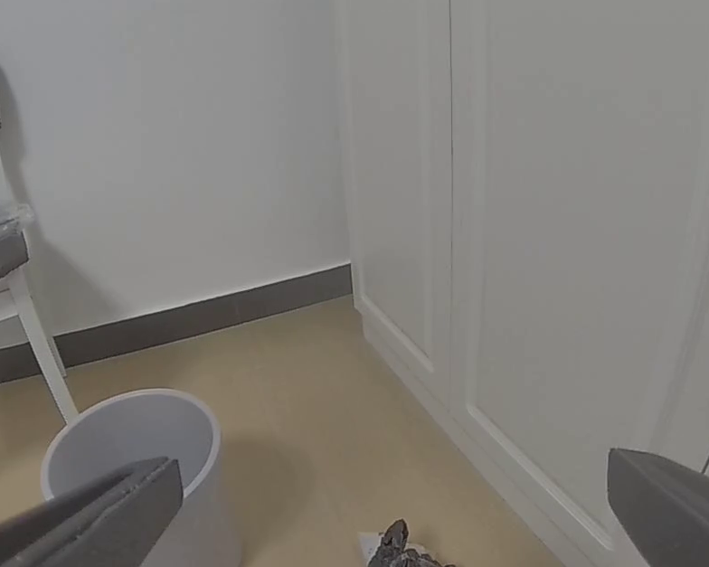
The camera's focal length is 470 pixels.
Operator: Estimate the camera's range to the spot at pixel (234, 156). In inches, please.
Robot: 41.1 inches
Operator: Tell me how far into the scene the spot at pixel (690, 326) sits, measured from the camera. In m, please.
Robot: 0.316 metres
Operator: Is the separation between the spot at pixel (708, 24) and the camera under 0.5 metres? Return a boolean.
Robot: true
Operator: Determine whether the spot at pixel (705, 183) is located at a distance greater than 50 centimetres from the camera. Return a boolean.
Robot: false
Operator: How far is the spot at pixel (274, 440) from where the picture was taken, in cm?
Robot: 86.3 centimetres
